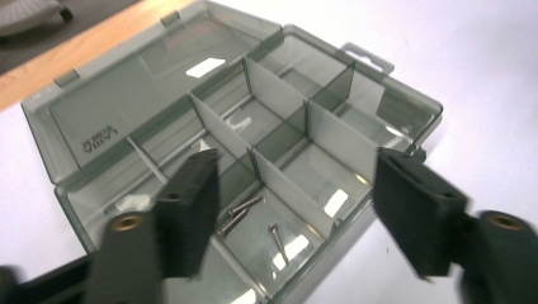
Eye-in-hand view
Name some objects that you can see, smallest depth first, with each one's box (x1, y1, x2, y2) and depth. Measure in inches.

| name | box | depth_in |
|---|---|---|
| metal screw | [218, 209, 249, 237] | 6.9 |
| clear plastic organizer box | [23, 3, 442, 304] | 7.0 |
| metal screw | [227, 196, 264, 218] | 7.0 |

